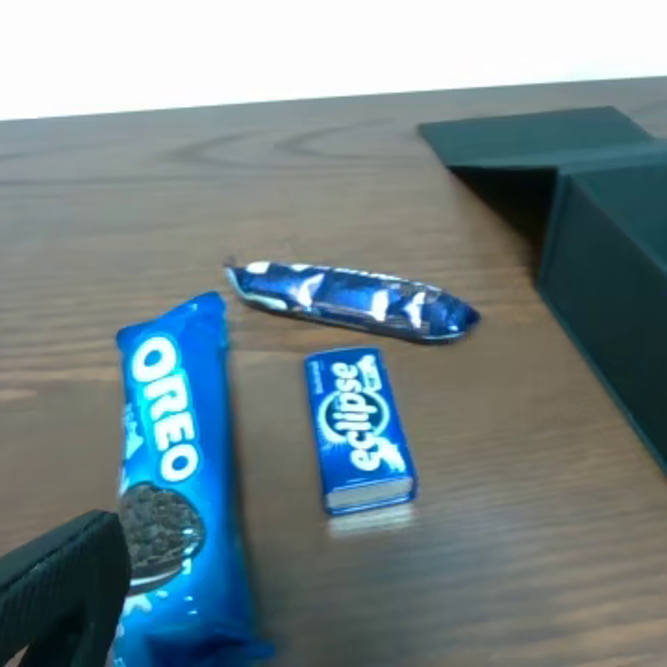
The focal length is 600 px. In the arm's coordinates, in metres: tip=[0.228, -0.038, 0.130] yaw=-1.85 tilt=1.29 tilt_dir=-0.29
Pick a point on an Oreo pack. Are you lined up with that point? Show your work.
Oreo pack: at (184, 627)
Going straight down, the gripper lands: below the picture
Error right in the picture ≈ -0.062 m
Error up in the picture ≈ 0.028 m
Picture right, in the arm's axes = (cos(yaw), sin(yaw)) = (cos(-1.85), sin(-1.85)) = (-0.276, -0.961)
Picture up, in the arm's axes = (-sin(yaw), cos(yaw)) = (0.961, -0.276)
Move = error right × picture right + error up × picture up = -0.062 × (-0.276, -0.961) + 0.028 × (0.961, -0.276) = (0.044, 0.052) m
New position = tip + move = (0.228, -0.038) + (0.044, 0.052) = (0.272, 0.014) m
Distance to move = √(0.044² + 0.052²) = 0.068 m
Lined up (within 0.02 m)? 0.068 ≥ 0.02, so no
